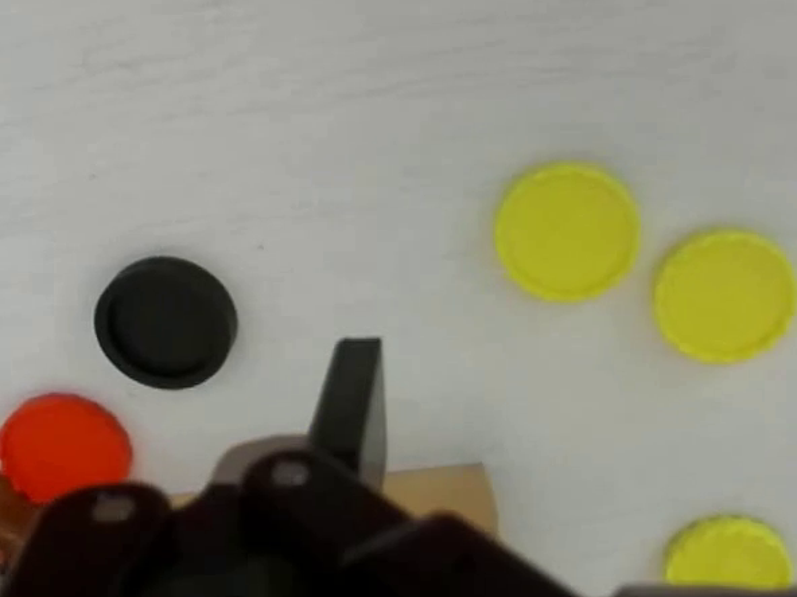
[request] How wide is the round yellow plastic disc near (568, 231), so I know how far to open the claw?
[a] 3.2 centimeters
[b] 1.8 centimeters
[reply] a
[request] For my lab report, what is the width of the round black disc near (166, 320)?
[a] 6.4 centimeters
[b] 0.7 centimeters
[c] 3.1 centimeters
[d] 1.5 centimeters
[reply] c
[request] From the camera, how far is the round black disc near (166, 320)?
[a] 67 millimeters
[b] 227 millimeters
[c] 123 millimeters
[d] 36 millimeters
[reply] b
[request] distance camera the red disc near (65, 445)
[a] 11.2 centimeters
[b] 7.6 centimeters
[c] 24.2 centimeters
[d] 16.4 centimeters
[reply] c
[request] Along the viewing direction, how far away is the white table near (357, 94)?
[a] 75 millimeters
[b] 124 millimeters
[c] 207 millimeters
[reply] c
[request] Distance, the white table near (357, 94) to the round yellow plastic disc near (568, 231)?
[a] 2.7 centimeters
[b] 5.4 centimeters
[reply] b
